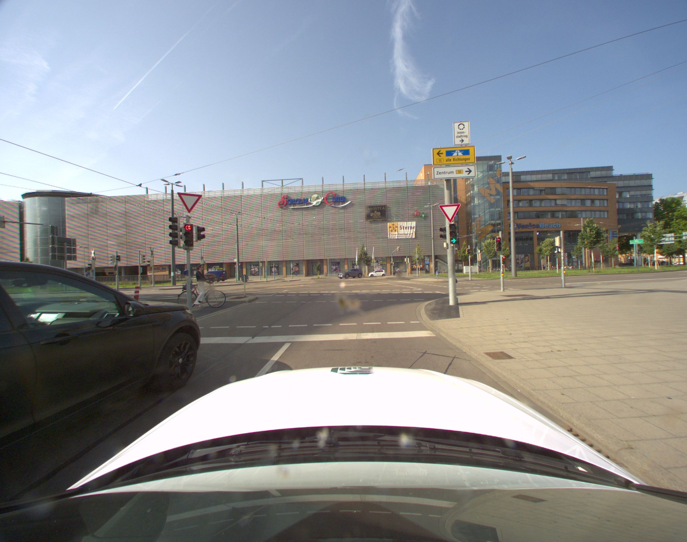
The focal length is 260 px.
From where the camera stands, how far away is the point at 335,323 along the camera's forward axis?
736cm

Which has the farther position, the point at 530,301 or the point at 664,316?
the point at 530,301

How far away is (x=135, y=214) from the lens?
69797mm

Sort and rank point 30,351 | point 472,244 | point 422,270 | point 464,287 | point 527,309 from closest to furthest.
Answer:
1. point 30,351
2. point 527,309
3. point 464,287
4. point 422,270
5. point 472,244

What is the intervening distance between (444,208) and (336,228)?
5597 centimetres

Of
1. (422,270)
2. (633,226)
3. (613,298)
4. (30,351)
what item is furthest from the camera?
(633,226)

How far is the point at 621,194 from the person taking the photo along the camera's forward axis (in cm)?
7690

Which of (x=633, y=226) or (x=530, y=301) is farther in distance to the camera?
(x=633, y=226)

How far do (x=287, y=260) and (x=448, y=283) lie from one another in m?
51.3

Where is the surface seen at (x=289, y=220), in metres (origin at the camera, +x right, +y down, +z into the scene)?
(-15.02, -12.52, 65.94)

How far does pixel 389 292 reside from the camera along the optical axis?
15.6m

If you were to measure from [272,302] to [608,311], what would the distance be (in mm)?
11818

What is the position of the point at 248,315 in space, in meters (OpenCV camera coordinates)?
(-3.31, 1.52, 8.52)

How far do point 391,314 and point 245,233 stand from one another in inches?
2571

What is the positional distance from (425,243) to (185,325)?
211ft

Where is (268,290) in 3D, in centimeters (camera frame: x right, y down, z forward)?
(-588, 154, 1905)

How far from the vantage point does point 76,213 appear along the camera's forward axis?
71.4 meters

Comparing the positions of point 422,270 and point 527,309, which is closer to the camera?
point 527,309

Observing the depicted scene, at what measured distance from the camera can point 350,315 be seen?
8370 millimetres

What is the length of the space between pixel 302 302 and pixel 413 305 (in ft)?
15.9

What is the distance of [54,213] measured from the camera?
6962 centimetres

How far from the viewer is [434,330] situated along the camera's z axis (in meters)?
6.28

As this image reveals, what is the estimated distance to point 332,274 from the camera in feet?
216
